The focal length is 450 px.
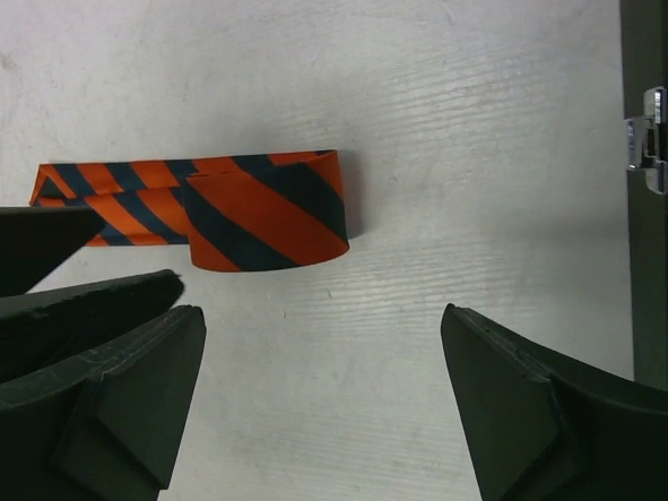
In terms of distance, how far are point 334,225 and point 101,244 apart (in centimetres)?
22.1

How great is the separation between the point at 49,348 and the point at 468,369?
13.2 centimetres

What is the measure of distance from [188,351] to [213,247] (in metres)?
0.09

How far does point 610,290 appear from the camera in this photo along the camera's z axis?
210mm

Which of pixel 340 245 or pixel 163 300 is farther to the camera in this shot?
pixel 340 245

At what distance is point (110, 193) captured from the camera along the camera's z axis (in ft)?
1.07

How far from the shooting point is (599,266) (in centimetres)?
20.9

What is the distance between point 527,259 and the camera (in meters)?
0.22

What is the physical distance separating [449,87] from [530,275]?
0.331 feet

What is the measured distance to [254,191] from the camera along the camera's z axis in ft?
0.68

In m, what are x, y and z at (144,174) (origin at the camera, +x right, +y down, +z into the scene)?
(-0.134, -0.053, 0.309)

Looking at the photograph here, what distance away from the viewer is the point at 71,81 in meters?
0.32

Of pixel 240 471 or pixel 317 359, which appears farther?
pixel 240 471

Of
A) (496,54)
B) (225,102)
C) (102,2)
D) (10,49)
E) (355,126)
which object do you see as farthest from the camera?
(10,49)

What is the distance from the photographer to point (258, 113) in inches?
10.45

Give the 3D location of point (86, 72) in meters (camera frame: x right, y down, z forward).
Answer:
(-0.179, -0.128, 0.316)

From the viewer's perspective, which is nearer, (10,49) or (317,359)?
(317,359)

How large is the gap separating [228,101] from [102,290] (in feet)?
0.53

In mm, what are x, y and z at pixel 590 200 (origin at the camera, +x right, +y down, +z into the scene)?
(117, -23, 205)

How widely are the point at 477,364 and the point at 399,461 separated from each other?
197mm

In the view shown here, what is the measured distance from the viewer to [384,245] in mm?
252

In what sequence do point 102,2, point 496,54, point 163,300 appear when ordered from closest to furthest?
point 163,300
point 496,54
point 102,2

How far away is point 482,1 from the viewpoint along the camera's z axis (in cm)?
20.3
